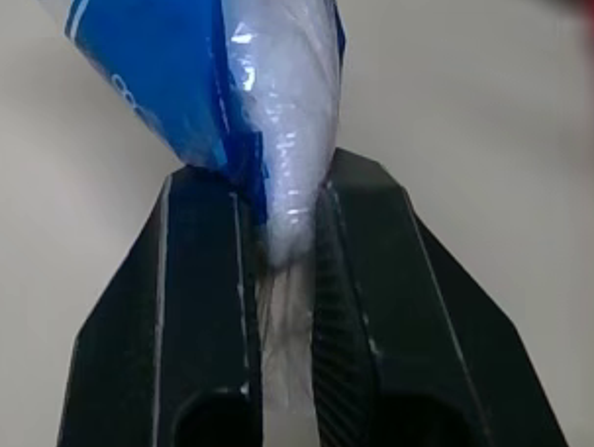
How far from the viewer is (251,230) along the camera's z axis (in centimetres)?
7.6

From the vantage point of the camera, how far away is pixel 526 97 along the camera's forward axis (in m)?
0.17

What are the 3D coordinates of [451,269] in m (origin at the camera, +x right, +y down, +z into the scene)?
(0.014, 0.004, 0.073)

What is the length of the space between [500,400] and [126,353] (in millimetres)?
30

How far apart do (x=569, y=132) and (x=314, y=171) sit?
0.10 meters

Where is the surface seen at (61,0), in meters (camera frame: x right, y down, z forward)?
(-0.026, -0.025, 0.081)

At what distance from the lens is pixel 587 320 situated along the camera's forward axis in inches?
6.18

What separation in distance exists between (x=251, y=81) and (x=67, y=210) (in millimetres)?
67

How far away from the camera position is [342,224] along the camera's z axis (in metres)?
0.07

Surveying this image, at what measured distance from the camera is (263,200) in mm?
79

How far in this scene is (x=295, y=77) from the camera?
0.08m

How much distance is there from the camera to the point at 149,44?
0.259ft

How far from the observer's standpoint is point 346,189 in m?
0.08

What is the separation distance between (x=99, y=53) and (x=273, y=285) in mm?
31

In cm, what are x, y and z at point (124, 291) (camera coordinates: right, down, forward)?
(-1.5, 0.6, 6.8)

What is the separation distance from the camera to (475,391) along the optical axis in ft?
0.21
